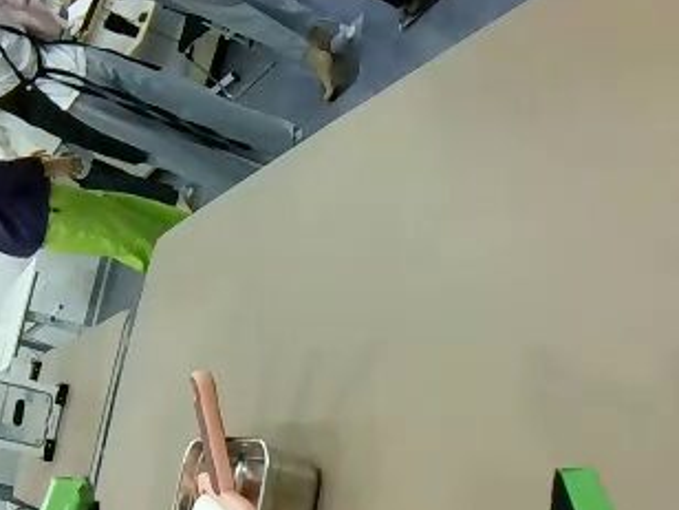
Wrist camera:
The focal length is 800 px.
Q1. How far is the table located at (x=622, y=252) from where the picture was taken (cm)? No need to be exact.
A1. 44 centimetres

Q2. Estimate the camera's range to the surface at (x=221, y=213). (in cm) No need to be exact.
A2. 106 centimetres

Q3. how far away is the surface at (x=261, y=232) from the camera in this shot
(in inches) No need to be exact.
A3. 36 inches

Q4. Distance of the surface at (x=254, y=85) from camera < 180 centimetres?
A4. no

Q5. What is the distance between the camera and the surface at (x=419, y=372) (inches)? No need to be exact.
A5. 22 inches

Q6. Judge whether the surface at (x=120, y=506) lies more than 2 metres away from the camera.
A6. no

